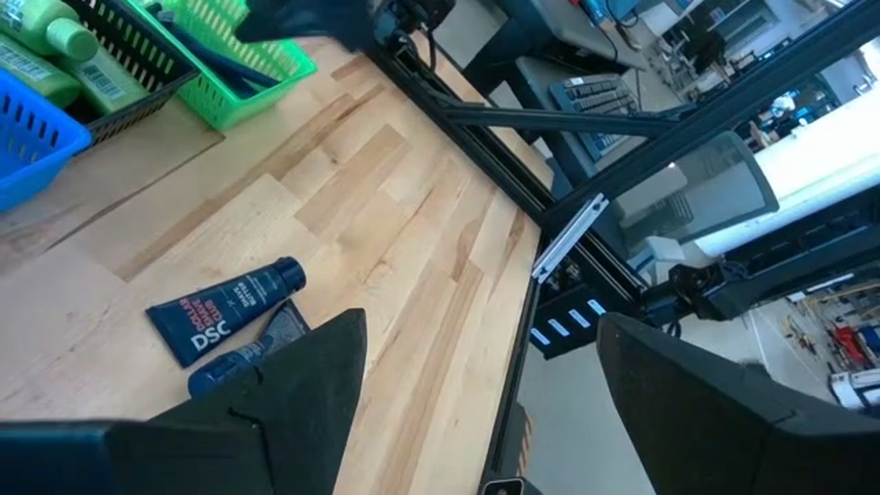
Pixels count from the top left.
Right or left: which way would the black basket at (151, 59) need to move to be horizontally centred in the frame?
right
The bright green bottle at (37, 21) left of the jaws?
yes
do the fingertips undershoot the bright green bottle at (37, 21) when the gripper goes 44 centimetres forward?
no
